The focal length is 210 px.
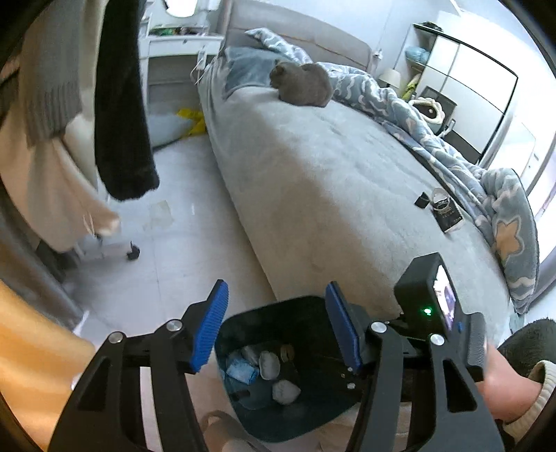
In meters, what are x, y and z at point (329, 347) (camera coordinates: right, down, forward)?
(0.105, 0.227, 0.362)

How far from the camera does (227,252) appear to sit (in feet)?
2.301

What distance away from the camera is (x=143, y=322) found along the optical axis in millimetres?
473

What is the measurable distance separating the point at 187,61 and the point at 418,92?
7.691ft

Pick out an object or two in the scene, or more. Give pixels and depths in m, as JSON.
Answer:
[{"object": "bed", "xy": [312, 195], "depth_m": 0.386}, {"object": "grey cat", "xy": [302, 83], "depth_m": 0.573}, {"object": "blue quilt", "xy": [448, 149], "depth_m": 0.830}]

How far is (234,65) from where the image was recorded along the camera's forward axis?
2.492 feet

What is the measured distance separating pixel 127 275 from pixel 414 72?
3.523 m

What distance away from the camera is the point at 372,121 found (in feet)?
2.770

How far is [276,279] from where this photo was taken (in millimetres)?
519

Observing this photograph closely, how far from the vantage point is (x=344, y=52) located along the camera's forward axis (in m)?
1.379

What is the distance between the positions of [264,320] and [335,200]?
0.256 metres

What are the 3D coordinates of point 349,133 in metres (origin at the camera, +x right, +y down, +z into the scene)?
(0.212, -0.281, 0.549)

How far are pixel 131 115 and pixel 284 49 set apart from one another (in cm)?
109.8

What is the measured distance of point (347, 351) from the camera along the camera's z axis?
0.071 m

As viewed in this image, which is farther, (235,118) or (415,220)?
(235,118)

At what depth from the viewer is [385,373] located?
0.049m

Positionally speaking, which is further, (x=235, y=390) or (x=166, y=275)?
(x=166, y=275)

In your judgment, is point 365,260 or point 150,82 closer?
point 365,260
